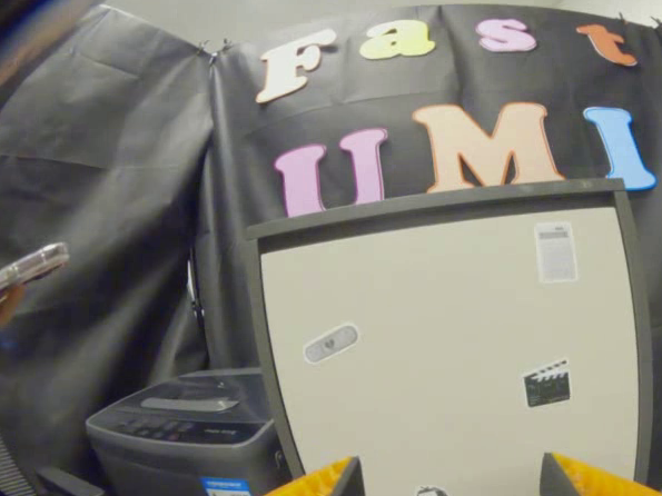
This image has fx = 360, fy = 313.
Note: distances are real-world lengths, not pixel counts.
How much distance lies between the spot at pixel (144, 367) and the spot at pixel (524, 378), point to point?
822 millimetres
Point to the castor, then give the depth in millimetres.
Not found
